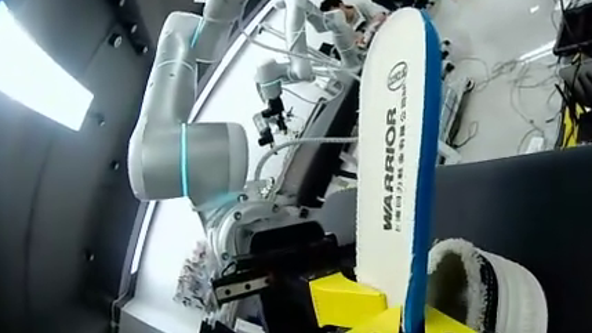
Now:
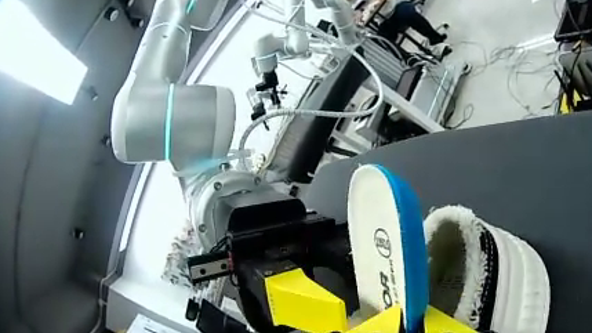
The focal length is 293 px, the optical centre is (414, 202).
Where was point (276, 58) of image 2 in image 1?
[281, 84]
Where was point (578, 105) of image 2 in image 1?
[581, 118]
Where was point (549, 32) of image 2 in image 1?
[549, 43]
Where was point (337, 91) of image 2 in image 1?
[342, 114]
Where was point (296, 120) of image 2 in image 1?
[303, 147]
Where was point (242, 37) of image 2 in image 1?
[245, 63]
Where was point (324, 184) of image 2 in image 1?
[335, 209]
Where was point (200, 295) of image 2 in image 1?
[213, 316]
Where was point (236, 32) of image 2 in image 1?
[239, 57]
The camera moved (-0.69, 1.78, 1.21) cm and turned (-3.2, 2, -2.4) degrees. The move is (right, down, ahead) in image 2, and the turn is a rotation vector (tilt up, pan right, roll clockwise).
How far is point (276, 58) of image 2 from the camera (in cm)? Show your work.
In image 1: (281, 84)
Lens distortion: too large to triangulate
Estimated depth ≈ 114.2 cm
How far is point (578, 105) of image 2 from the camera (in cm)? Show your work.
In image 1: (581, 118)
Lens distortion: too large to triangulate
Estimated depth ≈ 90.9 cm
